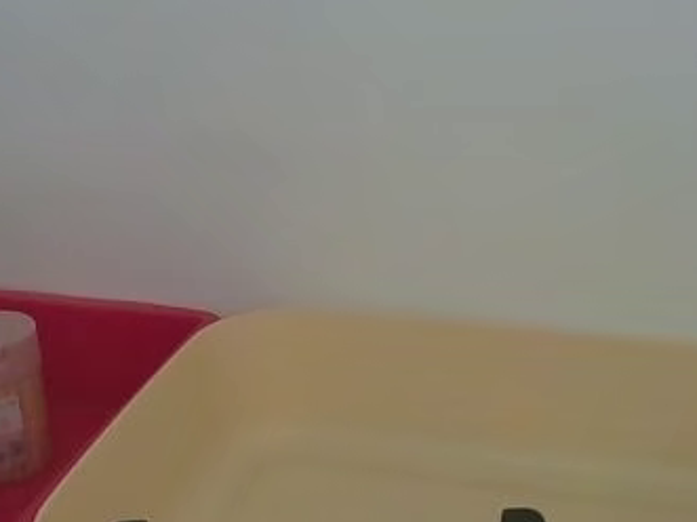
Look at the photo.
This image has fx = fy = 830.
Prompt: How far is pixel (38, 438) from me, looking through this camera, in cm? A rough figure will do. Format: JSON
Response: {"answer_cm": 42}

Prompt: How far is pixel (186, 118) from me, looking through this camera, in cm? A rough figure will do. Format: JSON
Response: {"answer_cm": 45}

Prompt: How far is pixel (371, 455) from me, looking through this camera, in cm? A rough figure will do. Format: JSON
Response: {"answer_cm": 45}

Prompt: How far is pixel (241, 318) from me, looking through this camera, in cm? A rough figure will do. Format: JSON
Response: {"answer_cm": 44}

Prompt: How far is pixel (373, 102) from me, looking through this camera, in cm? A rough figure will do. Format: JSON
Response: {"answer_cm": 43}

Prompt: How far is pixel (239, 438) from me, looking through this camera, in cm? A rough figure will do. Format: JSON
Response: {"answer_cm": 45}

